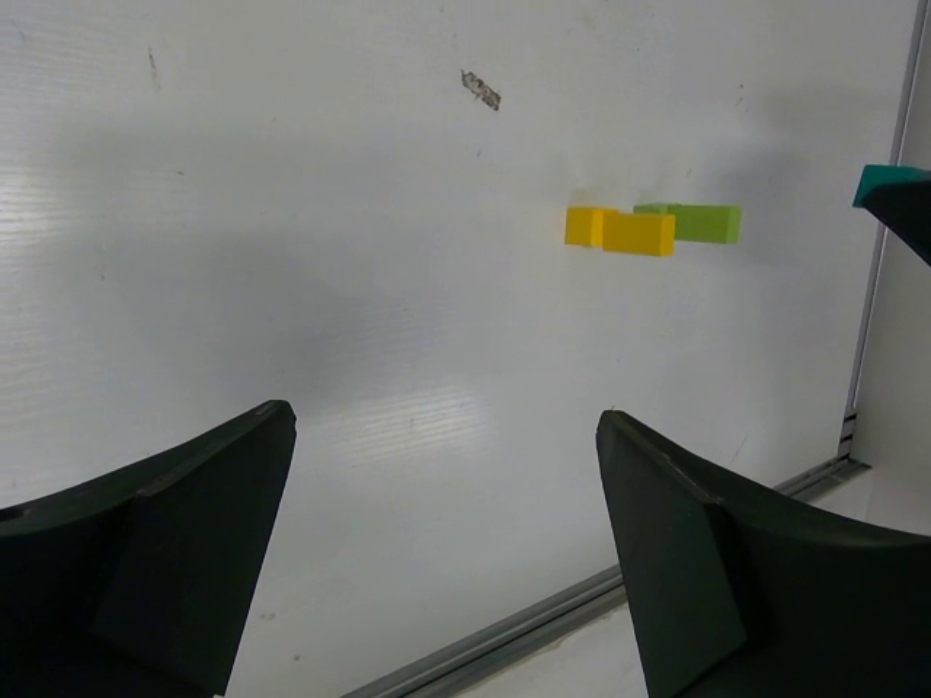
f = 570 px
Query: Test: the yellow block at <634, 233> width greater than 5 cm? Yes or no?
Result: no
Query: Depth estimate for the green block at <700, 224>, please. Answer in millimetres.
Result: around 394 mm
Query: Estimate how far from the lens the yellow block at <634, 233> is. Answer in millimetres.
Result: around 360 mm
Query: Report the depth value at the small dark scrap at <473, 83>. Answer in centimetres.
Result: around 33.4 cm
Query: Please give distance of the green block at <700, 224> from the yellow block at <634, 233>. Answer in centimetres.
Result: around 6.7 cm
